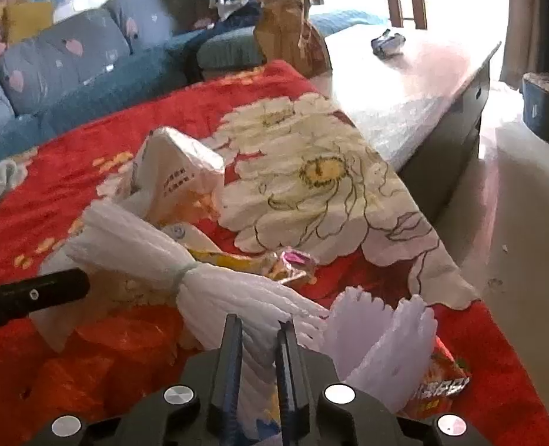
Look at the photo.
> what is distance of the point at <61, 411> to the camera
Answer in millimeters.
~114 millimeters
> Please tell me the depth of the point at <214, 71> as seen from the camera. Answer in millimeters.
~1898 millimeters
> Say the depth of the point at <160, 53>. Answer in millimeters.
~2031 millimeters
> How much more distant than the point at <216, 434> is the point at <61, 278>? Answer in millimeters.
~100 millimeters
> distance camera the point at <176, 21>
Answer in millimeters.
~2518 millimeters
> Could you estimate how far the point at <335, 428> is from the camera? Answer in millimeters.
~69 millimeters
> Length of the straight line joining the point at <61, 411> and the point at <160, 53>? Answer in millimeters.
~2321 millimeters
